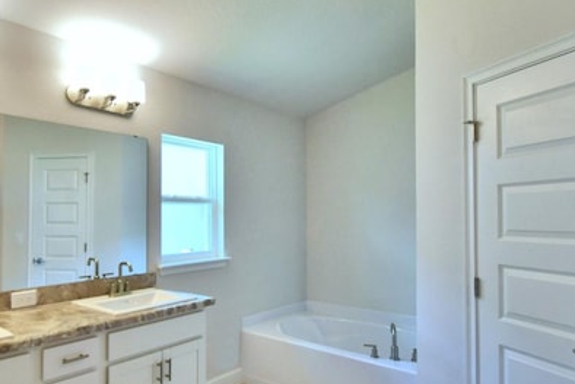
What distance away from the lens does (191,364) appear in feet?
6.83

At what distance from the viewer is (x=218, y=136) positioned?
314cm

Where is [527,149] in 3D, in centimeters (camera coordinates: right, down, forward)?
(97, -17, 179)

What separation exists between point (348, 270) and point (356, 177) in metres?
0.90

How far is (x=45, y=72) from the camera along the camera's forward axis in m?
2.05

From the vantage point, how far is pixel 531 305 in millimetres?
1729

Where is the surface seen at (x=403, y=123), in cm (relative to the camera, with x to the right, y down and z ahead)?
(97, -58, 359)

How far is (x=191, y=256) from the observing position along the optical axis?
295 centimetres

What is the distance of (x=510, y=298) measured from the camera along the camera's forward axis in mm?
1811

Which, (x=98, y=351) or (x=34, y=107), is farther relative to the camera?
(x=34, y=107)

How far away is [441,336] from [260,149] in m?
2.12

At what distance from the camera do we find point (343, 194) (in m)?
3.91

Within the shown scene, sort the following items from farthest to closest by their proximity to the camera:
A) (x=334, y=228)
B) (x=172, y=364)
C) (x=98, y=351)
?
1. (x=334, y=228)
2. (x=172, y=364)
3. (x=98, y=351)

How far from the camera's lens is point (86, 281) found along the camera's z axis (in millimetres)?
2148

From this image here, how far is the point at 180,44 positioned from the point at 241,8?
46 cm

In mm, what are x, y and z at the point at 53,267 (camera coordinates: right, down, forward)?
(-1316, 426, 2006)

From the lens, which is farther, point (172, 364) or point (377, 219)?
point (377, 219)

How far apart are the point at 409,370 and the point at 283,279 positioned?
1.51m

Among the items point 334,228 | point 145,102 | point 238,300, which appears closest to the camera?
point 145,102

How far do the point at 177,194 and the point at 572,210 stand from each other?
2.32 metres

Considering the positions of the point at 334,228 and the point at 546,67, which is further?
the point at 334,228

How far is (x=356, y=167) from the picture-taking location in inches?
151

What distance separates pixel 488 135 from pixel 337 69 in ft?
5.37
